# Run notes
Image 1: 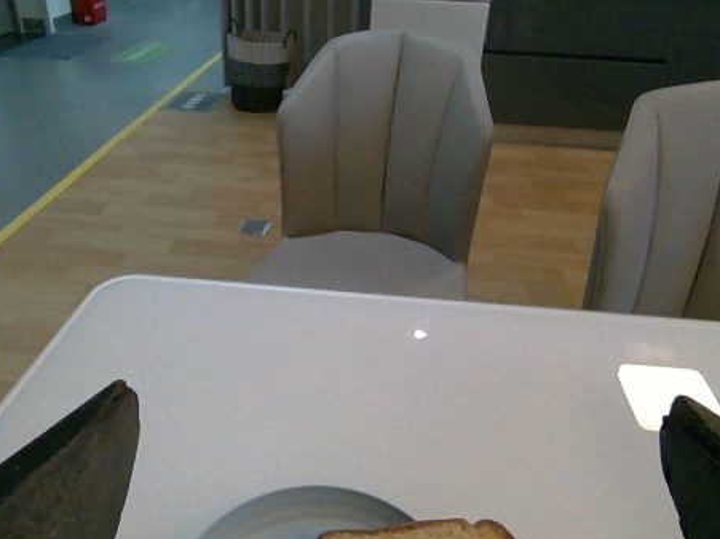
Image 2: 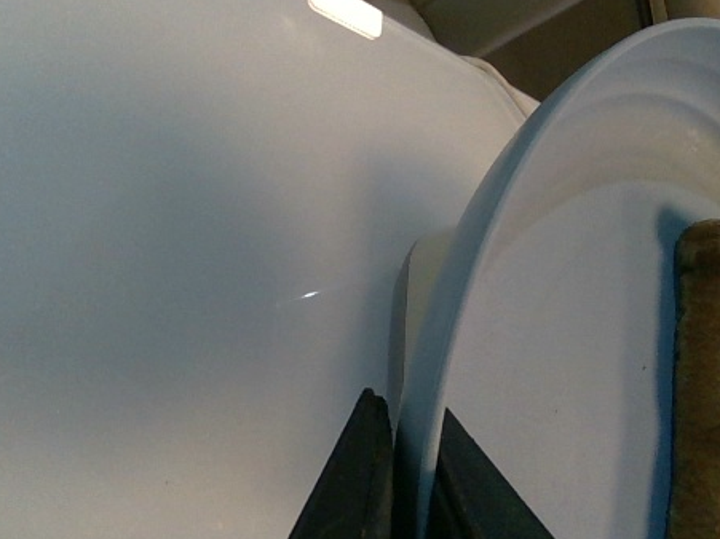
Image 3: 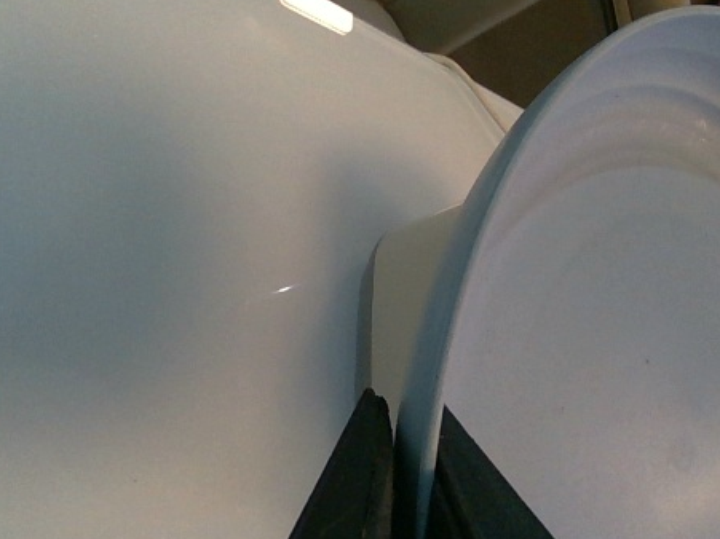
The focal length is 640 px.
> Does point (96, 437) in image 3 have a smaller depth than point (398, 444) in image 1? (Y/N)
Y
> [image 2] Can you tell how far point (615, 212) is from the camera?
5.9 in
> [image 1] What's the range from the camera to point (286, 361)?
26.5 in
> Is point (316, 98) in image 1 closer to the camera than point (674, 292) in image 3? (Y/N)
N
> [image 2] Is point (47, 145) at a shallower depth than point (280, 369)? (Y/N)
Y
